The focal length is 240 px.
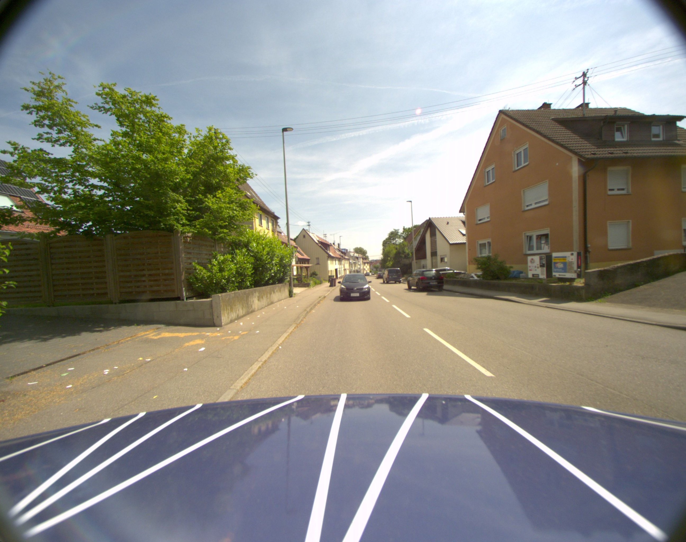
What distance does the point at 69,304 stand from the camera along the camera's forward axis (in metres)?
6.91

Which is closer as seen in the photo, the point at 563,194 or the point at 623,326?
the point at 623,326

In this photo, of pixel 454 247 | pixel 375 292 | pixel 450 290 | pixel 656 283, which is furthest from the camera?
pixel 454 247

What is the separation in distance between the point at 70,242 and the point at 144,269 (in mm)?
2325

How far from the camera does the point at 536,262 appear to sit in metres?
10.9

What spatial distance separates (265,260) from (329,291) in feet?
33.5

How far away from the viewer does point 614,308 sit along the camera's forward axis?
7977 millimetres

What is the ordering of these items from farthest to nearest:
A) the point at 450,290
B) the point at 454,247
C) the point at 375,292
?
the point at 454,247, the point at 375,292, the point at 450,290

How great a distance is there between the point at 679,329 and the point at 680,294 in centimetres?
382

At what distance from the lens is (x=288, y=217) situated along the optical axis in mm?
14398

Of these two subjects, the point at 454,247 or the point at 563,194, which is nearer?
the point at 563,194

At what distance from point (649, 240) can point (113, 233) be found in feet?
76.6

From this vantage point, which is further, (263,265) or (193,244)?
(263,265)

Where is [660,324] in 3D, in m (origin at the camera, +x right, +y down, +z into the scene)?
(7.95, 1.29, 6.06)

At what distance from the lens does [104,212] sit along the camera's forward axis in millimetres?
5632

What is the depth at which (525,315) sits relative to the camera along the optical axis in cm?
830

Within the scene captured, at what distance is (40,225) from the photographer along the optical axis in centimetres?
645

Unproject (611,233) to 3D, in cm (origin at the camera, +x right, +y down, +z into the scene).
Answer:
(1393, -210, 1257)

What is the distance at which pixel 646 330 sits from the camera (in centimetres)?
598

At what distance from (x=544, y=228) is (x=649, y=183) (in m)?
4.81

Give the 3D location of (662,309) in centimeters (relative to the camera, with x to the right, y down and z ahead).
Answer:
(945, 106, 717)

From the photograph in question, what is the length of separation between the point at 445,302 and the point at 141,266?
1200cm

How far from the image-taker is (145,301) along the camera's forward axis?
6752 millimetres
